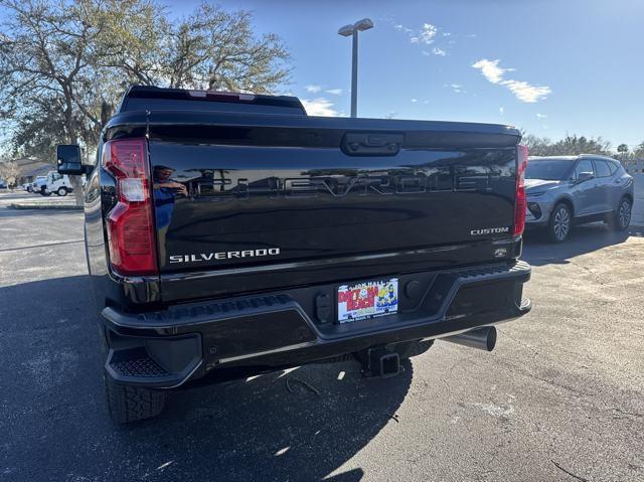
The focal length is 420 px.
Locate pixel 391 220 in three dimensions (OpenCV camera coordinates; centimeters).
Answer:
(41, -12, 243)

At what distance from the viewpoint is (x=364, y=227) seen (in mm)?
2365

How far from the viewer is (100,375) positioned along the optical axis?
3.38m

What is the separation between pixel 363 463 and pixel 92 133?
24681 millimetres

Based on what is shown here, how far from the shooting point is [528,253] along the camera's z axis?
793 cm

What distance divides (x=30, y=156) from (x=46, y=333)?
23446 mm

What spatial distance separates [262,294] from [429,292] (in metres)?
1.09

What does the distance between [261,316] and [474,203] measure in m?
1.56

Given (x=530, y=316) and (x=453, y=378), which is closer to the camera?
(x=453, y=378)

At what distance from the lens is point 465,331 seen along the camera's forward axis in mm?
2664

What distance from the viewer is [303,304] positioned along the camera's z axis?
2266 mm

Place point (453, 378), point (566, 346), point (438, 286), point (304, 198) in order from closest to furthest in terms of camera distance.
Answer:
point (304, 198) < point (438, 286) < point (453, 378) < point (566, 346)

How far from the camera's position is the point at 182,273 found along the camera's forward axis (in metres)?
1.93

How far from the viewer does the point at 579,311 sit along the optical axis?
4.85 metres

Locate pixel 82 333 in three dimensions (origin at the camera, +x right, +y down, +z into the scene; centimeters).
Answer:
(-246, 95, 429)

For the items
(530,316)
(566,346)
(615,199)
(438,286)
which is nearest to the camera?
(438,286)

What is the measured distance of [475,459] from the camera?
235 cm

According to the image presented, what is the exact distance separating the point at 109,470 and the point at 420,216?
2252 millimetres

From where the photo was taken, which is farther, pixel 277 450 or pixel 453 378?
pixel 453 378

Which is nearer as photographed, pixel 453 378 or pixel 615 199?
pixel 453 378

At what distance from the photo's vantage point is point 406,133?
2.40 meters

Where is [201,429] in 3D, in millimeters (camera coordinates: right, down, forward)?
(-763, 1195, 2652)

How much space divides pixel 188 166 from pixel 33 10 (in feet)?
71.0
